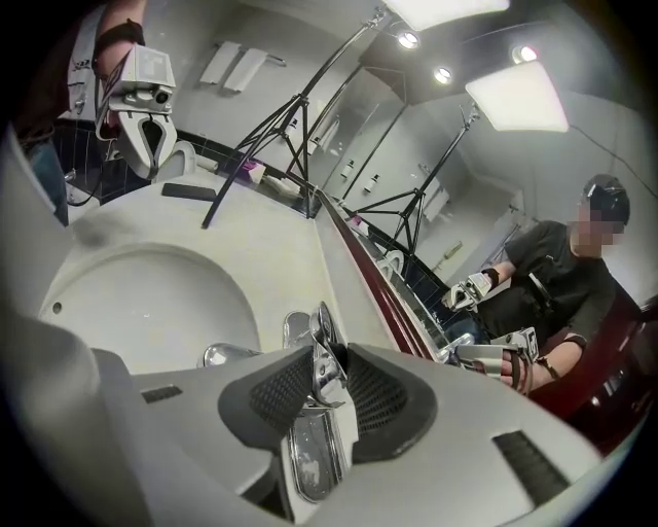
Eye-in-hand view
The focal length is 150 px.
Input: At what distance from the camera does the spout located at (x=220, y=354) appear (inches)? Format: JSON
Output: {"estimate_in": 3.3}
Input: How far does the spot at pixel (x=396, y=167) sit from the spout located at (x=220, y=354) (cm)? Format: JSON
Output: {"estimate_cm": 157.2}
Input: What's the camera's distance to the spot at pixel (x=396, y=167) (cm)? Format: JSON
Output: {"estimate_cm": 117.1}
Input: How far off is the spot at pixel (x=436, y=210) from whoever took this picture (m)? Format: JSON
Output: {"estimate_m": 1.399}
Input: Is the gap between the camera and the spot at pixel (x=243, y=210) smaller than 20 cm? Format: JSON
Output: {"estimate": false}
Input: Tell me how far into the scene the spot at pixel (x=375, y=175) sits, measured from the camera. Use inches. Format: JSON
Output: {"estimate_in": 46.2}
